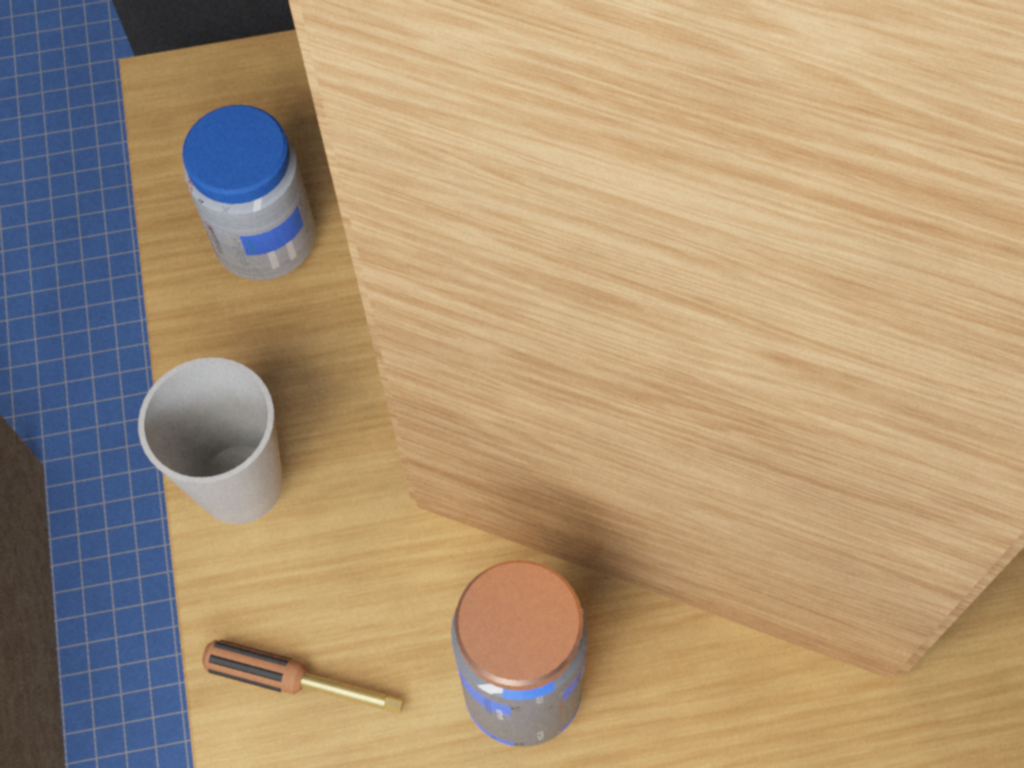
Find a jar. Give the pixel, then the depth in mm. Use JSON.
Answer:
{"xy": [520, 652], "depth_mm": 735}

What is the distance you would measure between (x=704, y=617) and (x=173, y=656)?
0.840 m

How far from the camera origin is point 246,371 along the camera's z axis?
847 millimetres

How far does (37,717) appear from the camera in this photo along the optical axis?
1.476 meters

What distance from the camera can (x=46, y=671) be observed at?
1.535 m

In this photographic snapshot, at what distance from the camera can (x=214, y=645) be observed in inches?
34.33

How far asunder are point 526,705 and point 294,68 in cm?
49.3

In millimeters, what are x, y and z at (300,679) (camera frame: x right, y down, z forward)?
(-118, 165, 866)

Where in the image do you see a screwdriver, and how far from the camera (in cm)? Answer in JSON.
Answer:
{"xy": [284, 675], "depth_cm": 86.4}

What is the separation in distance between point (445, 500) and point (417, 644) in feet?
0.275

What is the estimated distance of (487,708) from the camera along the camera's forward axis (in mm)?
786

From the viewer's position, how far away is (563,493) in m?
0.801

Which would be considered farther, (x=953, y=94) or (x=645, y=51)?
(x=645, y=51)

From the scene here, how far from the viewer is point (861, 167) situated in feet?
1.470

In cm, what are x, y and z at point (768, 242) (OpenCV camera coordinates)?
(8.3, -4.6, 50.4)

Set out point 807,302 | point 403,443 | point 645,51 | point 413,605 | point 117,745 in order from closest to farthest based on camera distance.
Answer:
1. point 645,51
2. point 807,302
3. point 403,443
4. point 413,605
5. point 117,745

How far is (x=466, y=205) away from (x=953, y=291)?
0.174m

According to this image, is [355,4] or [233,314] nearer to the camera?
[355,4]

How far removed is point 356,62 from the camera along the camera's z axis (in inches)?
19.71
